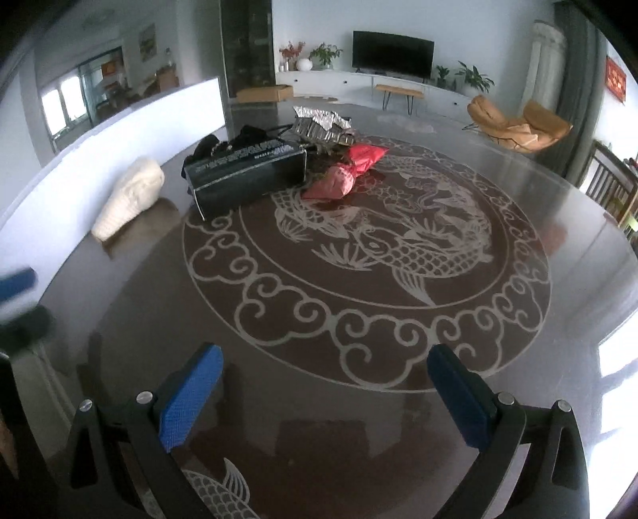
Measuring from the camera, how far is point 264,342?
0.449 feet

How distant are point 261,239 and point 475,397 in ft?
0.57

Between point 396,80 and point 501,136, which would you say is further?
point 396,80

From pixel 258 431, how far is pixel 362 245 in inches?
5.68

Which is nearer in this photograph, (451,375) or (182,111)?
(451,375)

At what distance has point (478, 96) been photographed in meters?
1.35

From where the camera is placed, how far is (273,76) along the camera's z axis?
91.88 inches

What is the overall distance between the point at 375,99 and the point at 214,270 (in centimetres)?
289.7

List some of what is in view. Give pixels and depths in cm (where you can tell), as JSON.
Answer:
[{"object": "white panel", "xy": [132, 132]}, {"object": "black box", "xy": [247, 177], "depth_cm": 19.9}]

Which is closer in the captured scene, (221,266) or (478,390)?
(478,390)

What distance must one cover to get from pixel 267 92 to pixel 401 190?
2870 mm

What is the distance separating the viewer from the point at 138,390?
0.11m

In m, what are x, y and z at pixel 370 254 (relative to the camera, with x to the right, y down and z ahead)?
(0.035, -0.015, 0.180)

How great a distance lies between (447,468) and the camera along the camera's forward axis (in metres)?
0.09

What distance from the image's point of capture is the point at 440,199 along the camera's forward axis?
22.8cm

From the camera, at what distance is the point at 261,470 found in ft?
0.30

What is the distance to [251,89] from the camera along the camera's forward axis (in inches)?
89.14

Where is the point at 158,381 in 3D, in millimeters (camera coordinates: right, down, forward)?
(-102, 66, 117)
